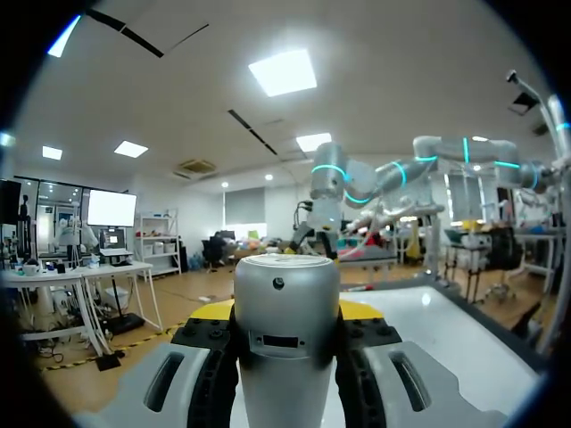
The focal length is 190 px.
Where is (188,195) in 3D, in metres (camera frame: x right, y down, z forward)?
(-2.951, -0.728, 4.928)

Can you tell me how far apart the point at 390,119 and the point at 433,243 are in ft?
6.469

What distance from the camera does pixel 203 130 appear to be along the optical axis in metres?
2.515

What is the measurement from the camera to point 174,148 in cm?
285.0

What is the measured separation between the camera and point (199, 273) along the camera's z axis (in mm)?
4354

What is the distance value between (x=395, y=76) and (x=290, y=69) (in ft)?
3.978

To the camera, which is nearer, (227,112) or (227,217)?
(227,112)

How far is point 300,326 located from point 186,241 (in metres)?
5.563

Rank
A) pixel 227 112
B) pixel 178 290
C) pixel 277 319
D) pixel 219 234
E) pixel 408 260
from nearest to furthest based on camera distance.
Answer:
1. pixel 277 319
2. pixel 227 112
3. pixel 178 290
4. pixel 408 260
5. pixel 219 234

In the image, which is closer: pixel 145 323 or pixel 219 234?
pixel 145 323

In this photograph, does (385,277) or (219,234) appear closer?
(385,277)

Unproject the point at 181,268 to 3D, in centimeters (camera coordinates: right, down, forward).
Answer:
(-288.7, 128.5, 433.8)

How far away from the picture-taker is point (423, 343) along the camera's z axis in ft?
0.865

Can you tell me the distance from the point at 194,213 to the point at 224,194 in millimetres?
1196

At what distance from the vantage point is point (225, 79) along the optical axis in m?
1.548

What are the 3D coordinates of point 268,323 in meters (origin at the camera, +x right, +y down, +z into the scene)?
(-0.009, 0.043, 0.071)

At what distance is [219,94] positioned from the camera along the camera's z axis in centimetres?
178.7

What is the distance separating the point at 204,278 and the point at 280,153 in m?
3.232

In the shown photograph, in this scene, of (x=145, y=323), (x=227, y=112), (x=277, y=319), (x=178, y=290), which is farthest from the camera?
(x=178, y=290)

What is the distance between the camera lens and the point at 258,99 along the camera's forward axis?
199.1 centimetres

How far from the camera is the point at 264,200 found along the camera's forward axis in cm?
545.8

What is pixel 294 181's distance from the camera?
5288 millimetres

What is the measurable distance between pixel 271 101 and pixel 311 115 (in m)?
0.669
